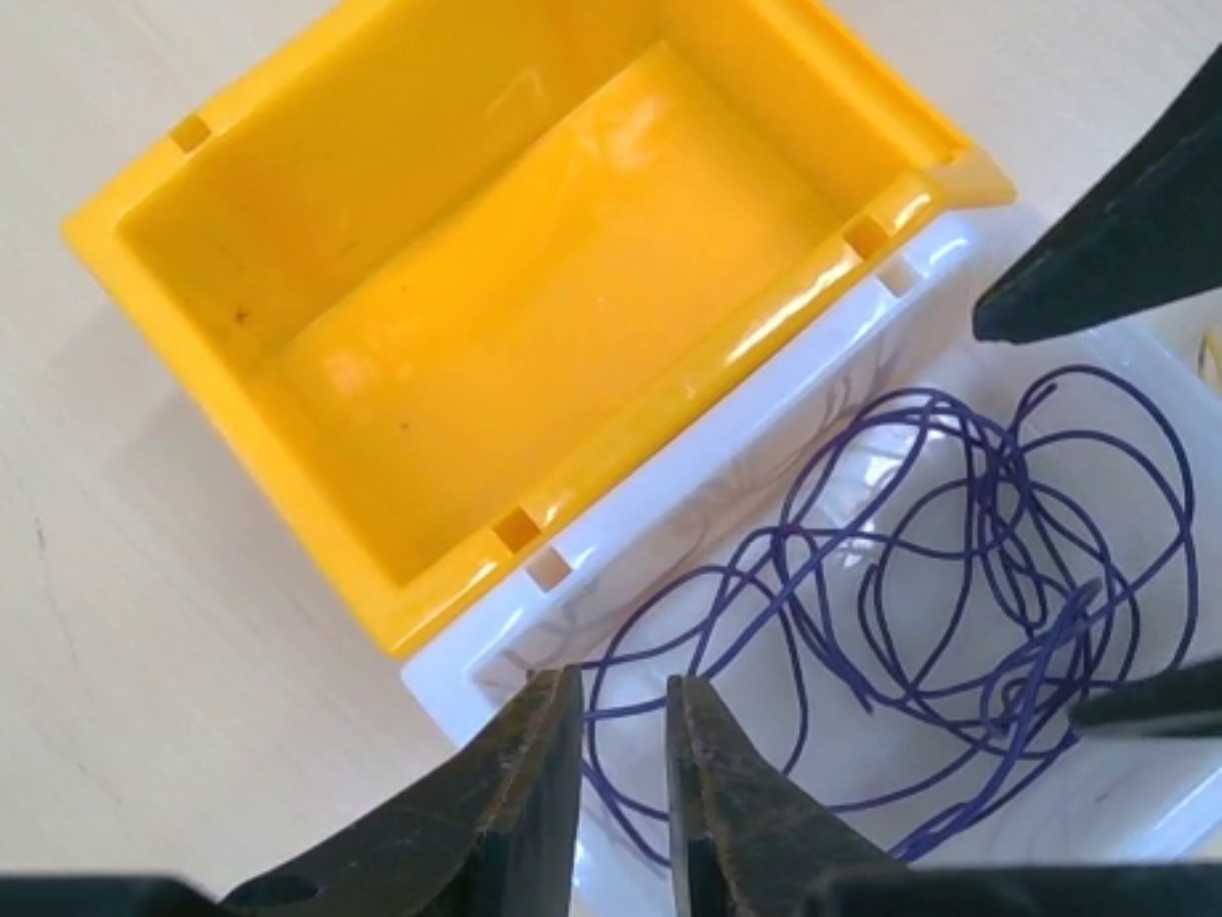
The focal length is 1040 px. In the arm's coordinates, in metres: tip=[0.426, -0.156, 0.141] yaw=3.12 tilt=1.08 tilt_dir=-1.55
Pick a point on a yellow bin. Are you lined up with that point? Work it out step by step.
Yellow bin: pixel (479, 243)
Where the gripper would land if lowered vertically: (677, 728)
Offset right in the image: about -0.053 m
Offset up in the image: about 0.132 m
Image right, in the arm's axes = (cos(yaw), sin(yaw)) = (cos(3.12), sin(3.12)) = (-1.000, 0.022)
Image up, in the arm's axes = (-sin(yaw), cos(yaw)) = (-0.022, -1.000)
Move = offset right * image right + offset up * image up = -0.053 * (-1.000, 0.022) + 0.132 * (-0.022, -1.000) = (0.050, -0.133) m
Goal = tip + move = (0.426, -0.156) + (0.050, -0.133) = (0.476, -0.289) m
Distance to move = sqrt(0.050^2 + (-0.133)^2) = 0.142 m
Lined up (within 0.02 m)? 0.142 >= 0.02, so no
